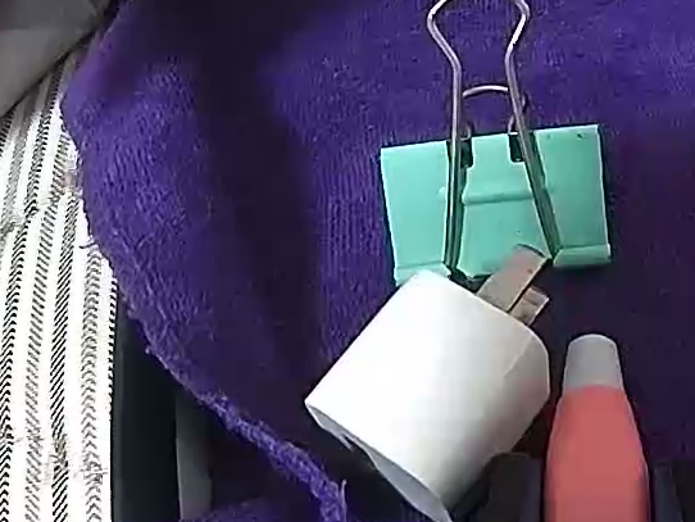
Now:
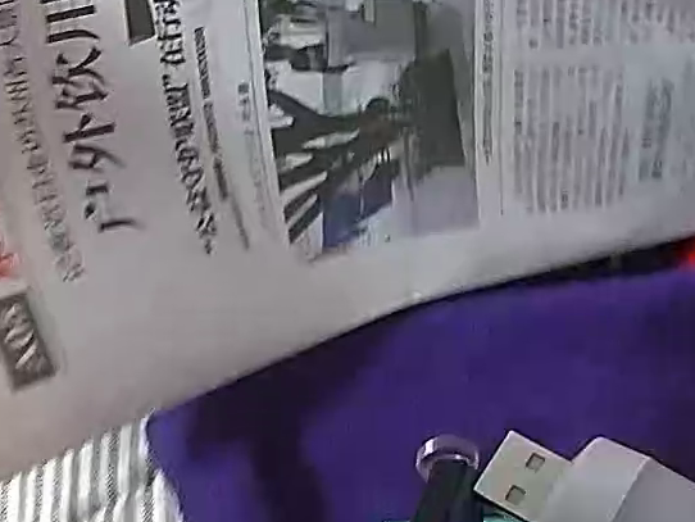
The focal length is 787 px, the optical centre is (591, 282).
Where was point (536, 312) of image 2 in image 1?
out of view
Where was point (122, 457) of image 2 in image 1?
[48, 157]
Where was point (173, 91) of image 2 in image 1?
out of view
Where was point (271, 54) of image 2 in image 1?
out of view
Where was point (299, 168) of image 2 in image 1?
out of view
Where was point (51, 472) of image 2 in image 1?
out of view
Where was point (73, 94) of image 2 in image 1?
out of view
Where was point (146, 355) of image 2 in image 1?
out of view
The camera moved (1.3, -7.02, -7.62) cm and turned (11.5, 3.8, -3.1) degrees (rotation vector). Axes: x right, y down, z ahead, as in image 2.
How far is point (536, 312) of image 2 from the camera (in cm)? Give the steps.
Same point in image 1: out of view, so can't triangulate
Estimated depth ≈ 27.0 cm
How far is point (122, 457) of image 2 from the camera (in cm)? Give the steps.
Same point in image 1: (48, 157)
Lens distortion: too large to triangulate
Estimated depth ≈ 24.5 cm
